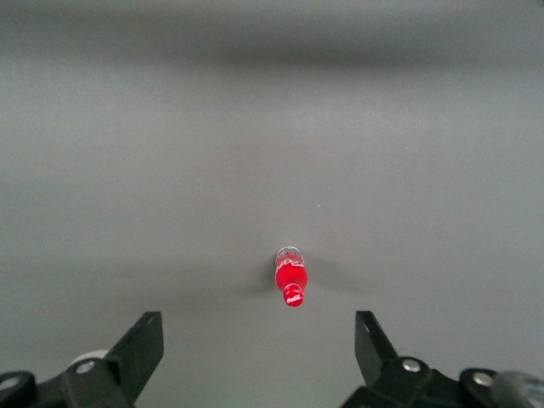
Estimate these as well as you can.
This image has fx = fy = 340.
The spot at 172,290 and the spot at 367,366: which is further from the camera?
The spot at 172,290
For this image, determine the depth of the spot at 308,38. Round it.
Approx. 23 in
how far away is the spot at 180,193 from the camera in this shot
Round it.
Approx. 25 in
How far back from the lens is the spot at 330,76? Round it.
Approx. 24 in
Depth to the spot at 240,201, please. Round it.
Approx. 25 in
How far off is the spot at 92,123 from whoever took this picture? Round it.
Approx. 24 in
